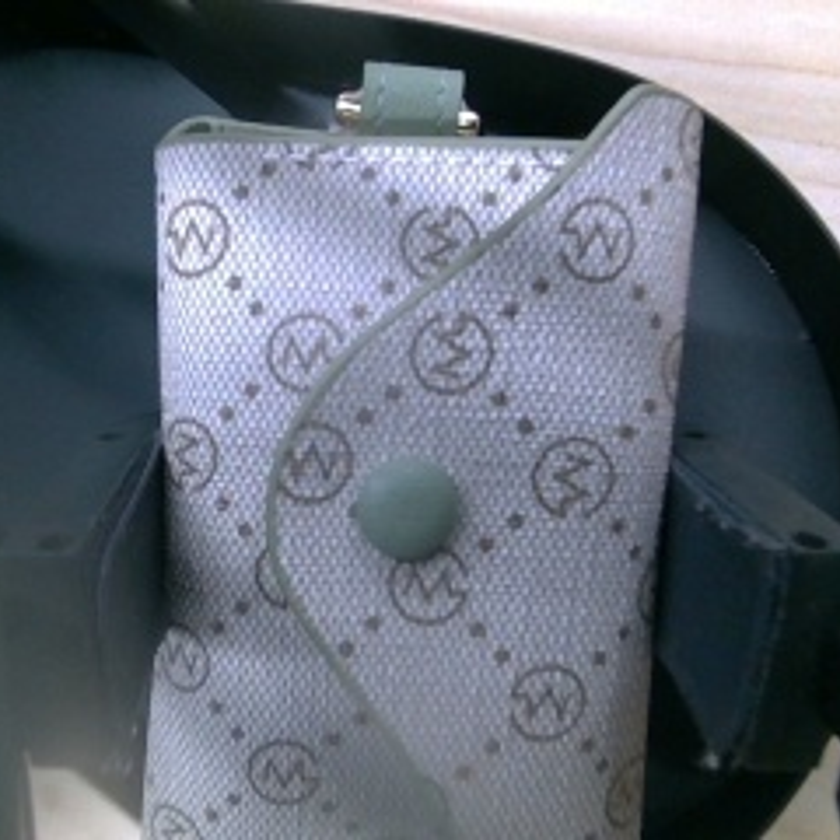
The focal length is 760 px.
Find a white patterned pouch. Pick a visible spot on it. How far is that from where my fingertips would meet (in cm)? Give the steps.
Where the fingertips would meet: at (384, 463), depth ≈ 11.2 cm
White patterned pouch: at (425, 288), depth ≈ 7.6 cm
Ahead = object depth - fingertip depth = 7.6 - 11.2 = -3.6 cm
Right of the fingertips ≈ 0.1 cm
Down from the fingertips ≈ -1.9 cm
Straight-line distance = sqrt(ahead^2 + right^2 + down^2) = sqrt((-3.6)^2 + 0.1^2 + (-1.9)^2) = 4.1 cm
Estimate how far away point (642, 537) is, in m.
0.080
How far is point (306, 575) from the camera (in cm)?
8.1
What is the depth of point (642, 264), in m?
0.075
